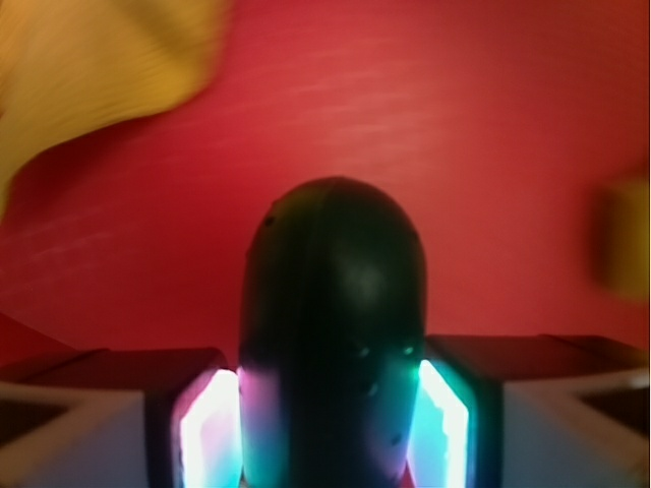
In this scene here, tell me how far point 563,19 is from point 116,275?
0.194 metres

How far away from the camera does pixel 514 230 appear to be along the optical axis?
0.450 ft

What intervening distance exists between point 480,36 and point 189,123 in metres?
0.107

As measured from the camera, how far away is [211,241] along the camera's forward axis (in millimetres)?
120

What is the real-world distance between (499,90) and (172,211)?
5.02 inches

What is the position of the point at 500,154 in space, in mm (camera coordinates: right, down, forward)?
(75, -37, 127)

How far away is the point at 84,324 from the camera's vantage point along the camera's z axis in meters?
0.121

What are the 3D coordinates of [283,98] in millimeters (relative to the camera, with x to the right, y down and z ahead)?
(-9, -50, 111)

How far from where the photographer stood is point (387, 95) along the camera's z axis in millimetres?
115

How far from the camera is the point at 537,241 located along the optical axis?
140 millimetres

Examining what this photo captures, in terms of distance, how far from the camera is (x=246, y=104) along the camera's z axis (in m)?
0.110

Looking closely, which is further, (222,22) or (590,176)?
(590,176)

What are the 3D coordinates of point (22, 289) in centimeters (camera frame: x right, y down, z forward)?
(-10.4, 1.5, 11.4)

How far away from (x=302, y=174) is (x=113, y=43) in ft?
0.226

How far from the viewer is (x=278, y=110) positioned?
0.367ft

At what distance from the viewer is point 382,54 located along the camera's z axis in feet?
0.365

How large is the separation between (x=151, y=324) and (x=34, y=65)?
0.302 feet

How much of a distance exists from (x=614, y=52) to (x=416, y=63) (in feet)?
0.306

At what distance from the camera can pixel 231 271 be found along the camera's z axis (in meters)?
0.124
